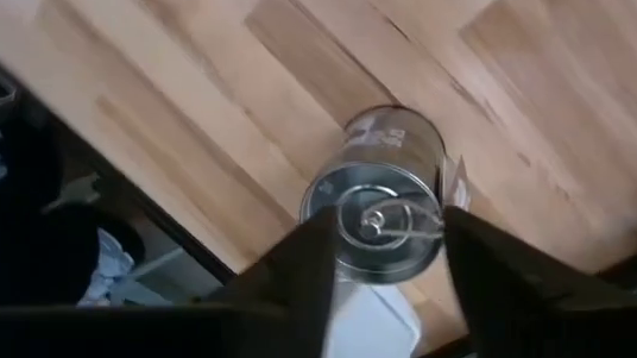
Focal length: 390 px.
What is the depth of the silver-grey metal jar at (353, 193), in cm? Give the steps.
True size: about 6.7 cm
Edges: (306, 191), (439, 197)
Size in the image = sqrt((439 - 306)^2 + (197 - 191)^2) = 133 px
Distance = focal length * true size / size in the image = 390 * 6.7 / 133 = 19.6 cm
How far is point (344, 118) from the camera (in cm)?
27.8
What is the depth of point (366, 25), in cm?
24.8
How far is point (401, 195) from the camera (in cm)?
18.6
